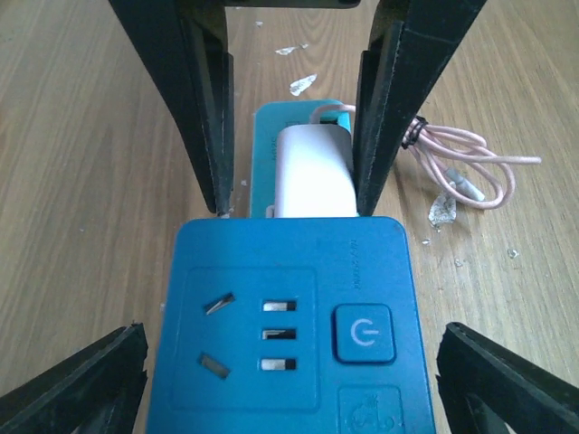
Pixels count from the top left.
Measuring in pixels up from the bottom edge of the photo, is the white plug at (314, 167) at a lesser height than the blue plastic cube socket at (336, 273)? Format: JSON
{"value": "no"}
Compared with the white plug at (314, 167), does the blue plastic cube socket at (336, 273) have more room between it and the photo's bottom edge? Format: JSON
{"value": "no"}
